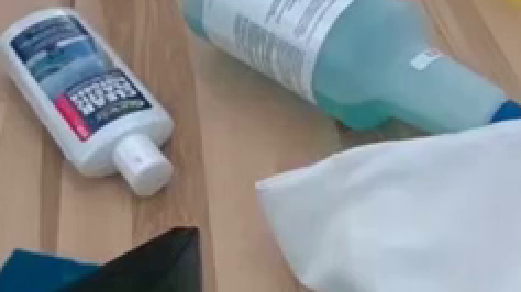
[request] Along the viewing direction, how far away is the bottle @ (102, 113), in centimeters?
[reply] I'd estimate 44.5 cm.
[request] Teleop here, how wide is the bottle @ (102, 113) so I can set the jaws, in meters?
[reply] About 0.066 m, judging by the image.
